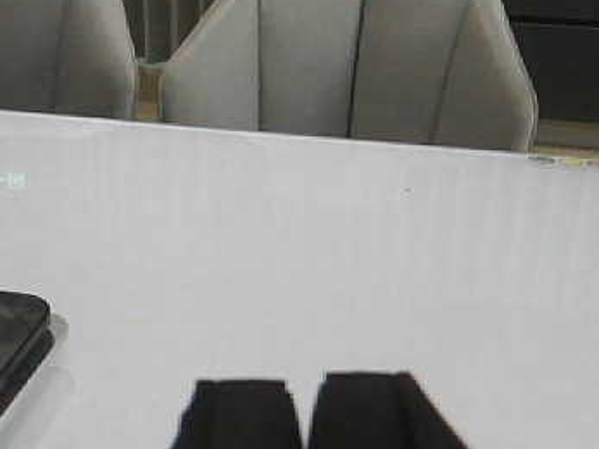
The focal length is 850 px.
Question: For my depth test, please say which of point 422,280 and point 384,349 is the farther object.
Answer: Point 422,280.

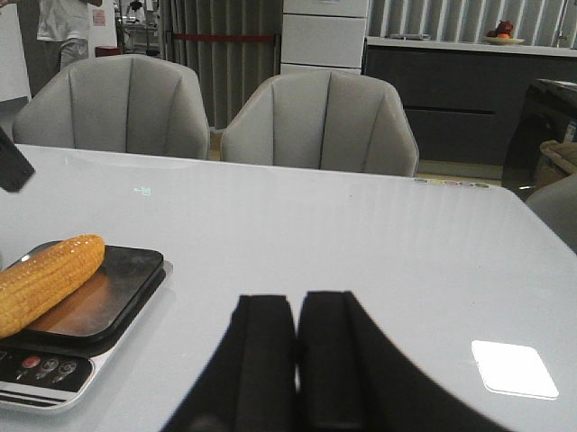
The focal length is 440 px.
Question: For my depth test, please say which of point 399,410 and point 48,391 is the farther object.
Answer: Point 48,391.

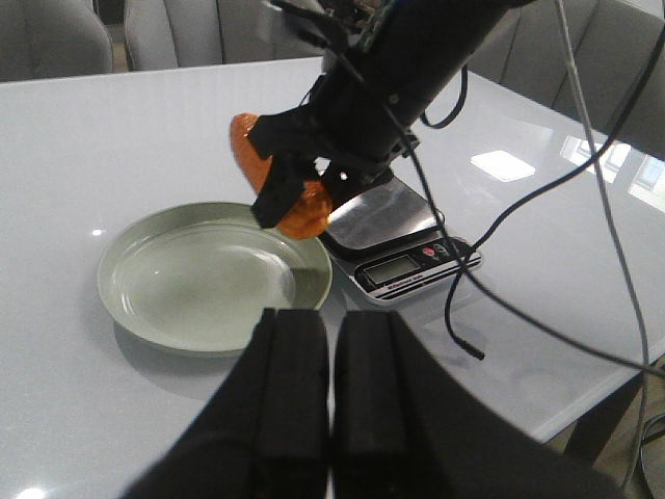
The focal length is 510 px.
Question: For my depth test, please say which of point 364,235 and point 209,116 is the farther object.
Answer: Point 209,116.

